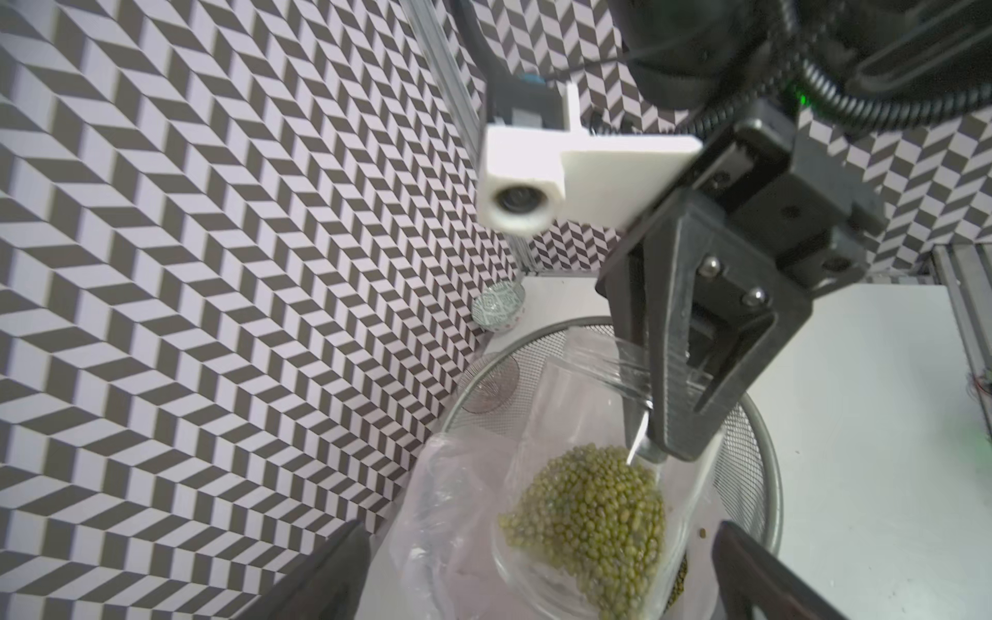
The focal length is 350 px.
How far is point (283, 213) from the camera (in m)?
0.38
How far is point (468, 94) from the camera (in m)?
0.56
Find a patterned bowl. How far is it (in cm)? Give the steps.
Position in the image: (497, 306)
Endpoints: (473, 302), (523, 309)
Apparent span = √((523 − 473)² + (309 − 302)²) = 50 px
True span ≈ 9.5 cm
Depth = focal length × true span / apparent span = 350 × 9.5 / 50 = 66.5 cm
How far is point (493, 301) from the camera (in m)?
0.65
